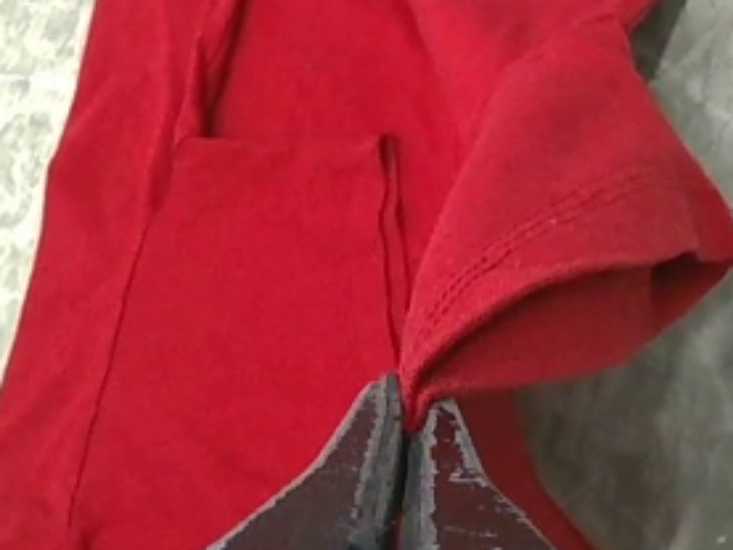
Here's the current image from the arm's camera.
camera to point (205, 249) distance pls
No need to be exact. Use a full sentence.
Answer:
Point (205, 249) lies at roughly 49 centimeters from the camera.
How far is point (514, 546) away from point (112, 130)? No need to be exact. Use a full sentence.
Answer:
Between point (514, 546) and point (112, 130), the distance is 49 centimeters.
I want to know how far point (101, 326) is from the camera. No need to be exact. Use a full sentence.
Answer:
Point (101, 326) is at a depth of 51 centimeters.
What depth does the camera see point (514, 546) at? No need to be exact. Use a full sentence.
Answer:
The camera sees point (514, 546) at a depth of 9 centimeters.
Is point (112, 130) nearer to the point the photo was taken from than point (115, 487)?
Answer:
no
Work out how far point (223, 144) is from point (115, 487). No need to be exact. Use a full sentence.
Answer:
The Euclidean distance from point (223, 144) to point (115, 487) measures 17 centimeters.
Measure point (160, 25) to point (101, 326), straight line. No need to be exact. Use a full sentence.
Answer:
The vector from point (160, 25) to point (101, 326) has a length of 17 centimeters.
